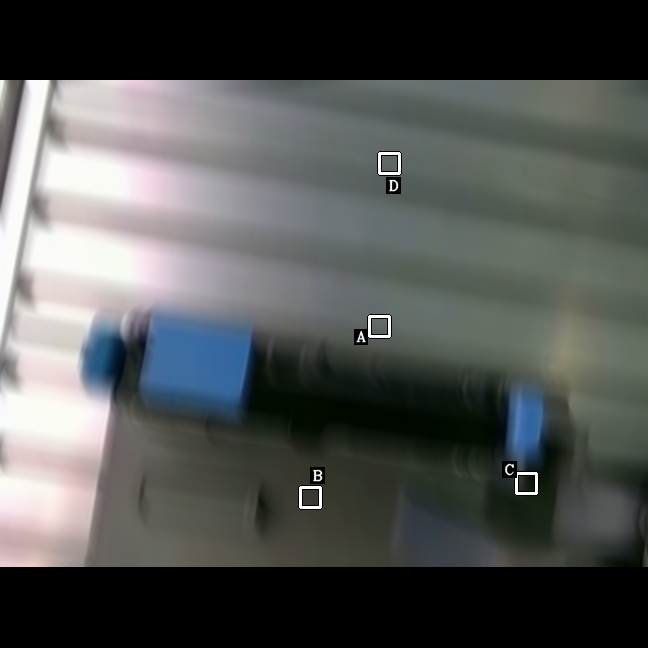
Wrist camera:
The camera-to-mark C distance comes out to 32.3 cm.
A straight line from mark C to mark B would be 10.1 cm long.
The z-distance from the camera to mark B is 31.6 cm.
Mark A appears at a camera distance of 33.7 cm.
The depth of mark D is 34.7 cm.
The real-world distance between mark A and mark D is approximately 8.1 cm.
